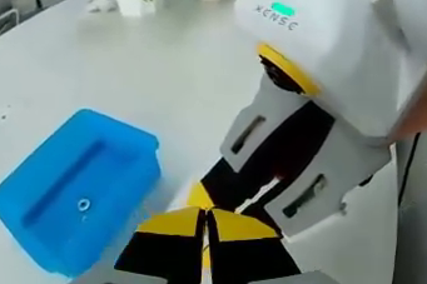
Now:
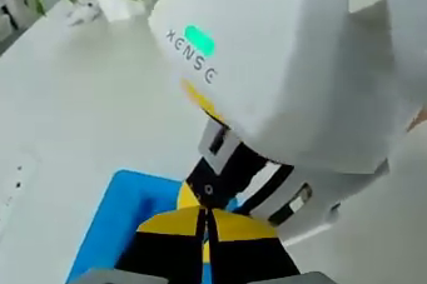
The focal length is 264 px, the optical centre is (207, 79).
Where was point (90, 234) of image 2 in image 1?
[44, 151]
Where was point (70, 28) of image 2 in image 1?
[88, 13]
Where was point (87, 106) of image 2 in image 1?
[80, 75]
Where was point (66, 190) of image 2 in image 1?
[41, 130]
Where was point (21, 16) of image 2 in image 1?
out of view
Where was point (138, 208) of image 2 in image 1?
[89, 151]
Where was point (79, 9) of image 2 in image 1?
out of view
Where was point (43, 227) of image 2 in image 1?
[11, 153]
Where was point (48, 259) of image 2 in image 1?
[5, 178]
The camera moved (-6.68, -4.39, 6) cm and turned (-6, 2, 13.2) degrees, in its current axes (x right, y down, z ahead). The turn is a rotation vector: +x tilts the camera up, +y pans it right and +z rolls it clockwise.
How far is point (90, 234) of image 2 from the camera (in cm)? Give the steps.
In image 1: (44, 151)
Lens distortion: too large to triangulate
Depth by eye ≈ 19.4 cm
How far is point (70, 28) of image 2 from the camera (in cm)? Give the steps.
In image 1: (88, 13)
Lens distortion: too large to triangulate
Depth by eye ≈ 69.9 cm
